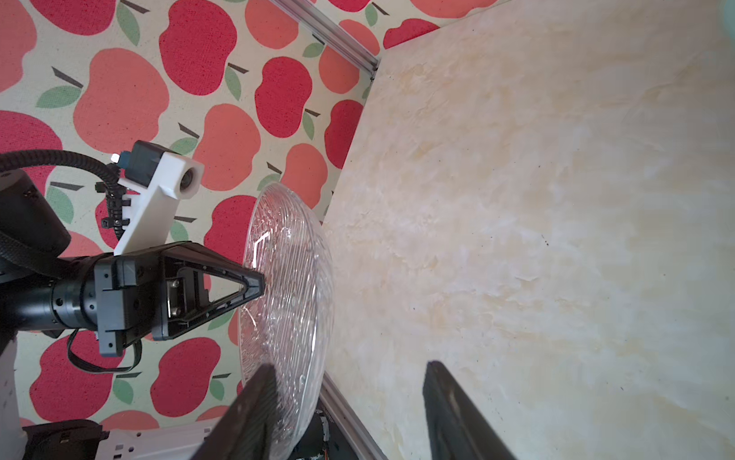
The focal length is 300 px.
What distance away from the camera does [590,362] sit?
1.040ft

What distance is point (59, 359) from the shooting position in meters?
0.567

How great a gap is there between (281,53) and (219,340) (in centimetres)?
68.3

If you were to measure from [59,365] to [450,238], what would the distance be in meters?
0.777

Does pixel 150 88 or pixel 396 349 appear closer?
pixel 396 349

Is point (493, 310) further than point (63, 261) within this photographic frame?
Yes

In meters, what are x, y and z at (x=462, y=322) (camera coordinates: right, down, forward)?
(0.127, 0.115, 0.425)

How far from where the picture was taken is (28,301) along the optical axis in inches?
8.64

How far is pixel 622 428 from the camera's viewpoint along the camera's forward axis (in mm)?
291

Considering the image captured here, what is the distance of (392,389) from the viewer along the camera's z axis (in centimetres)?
48.4

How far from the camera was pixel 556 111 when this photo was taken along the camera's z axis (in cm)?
39.7

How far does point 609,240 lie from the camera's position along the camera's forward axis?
327mm

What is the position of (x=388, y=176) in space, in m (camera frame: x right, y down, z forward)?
(0.042, -0.107, 0.622)

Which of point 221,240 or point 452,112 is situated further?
point 221,240

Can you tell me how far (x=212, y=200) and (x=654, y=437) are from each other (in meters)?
0.745

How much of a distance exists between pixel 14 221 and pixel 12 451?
285mm

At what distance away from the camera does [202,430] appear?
440mm

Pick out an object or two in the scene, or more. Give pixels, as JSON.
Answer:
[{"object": "plate", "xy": [286, 300]}]
